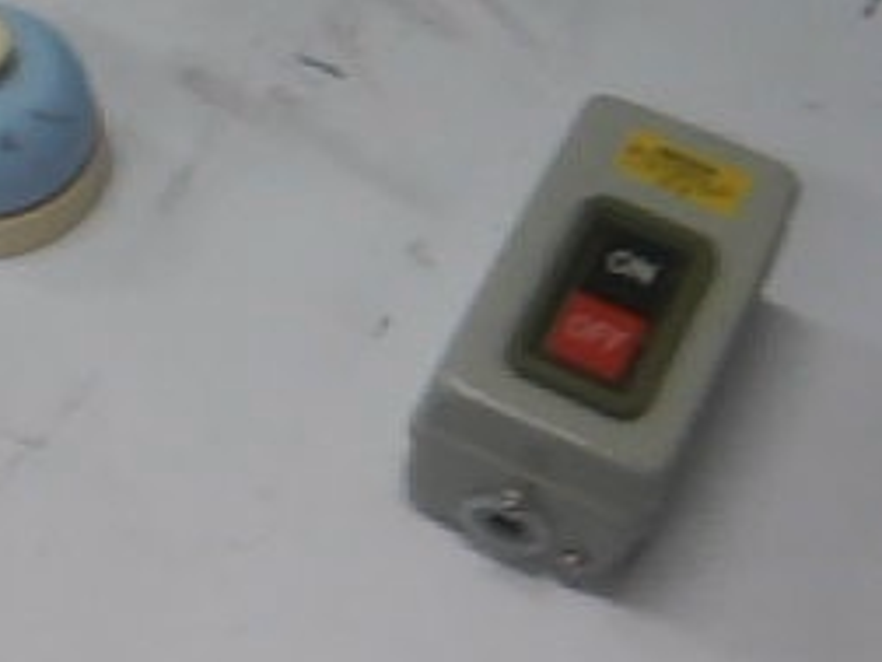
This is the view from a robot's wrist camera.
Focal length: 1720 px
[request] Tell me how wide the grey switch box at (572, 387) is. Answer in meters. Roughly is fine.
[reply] 0.05 m
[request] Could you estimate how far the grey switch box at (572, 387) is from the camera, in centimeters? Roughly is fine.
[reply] 36 cm
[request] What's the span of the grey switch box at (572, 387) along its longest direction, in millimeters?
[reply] 110 mm
